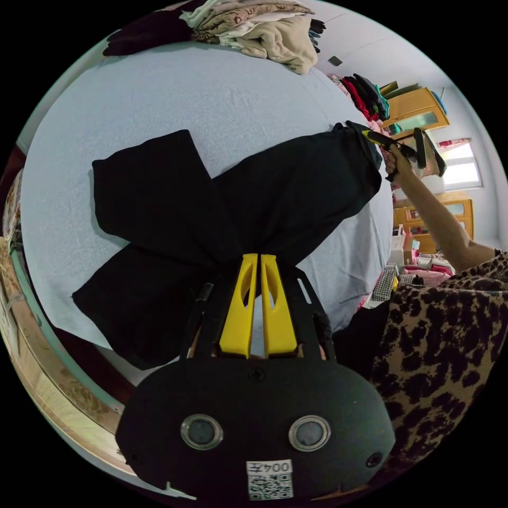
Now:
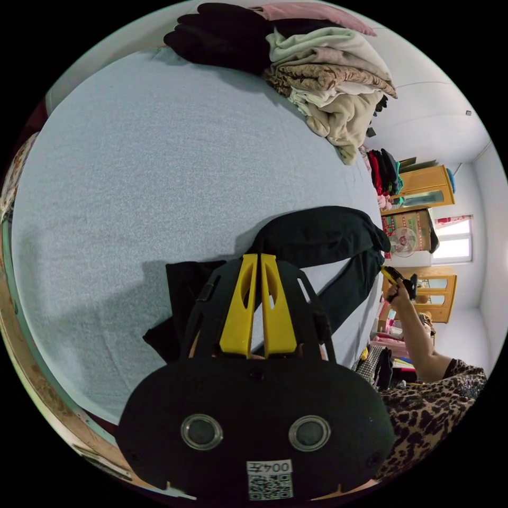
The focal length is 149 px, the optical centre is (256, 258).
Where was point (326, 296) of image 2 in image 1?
[300, 151]
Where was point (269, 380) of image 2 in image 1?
on the gripper
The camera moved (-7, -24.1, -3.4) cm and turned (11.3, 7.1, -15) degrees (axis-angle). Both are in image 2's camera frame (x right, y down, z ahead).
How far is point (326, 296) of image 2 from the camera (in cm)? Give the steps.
Match in image 1: (300, 151)
Lens distortion: too large to triangulate
Estimated depth ≈ 35.0 cm
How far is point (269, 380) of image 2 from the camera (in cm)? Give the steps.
Match in image 1: it moves with the camera, so can't triangulate
Estimated depth ≈ 4.4 cm
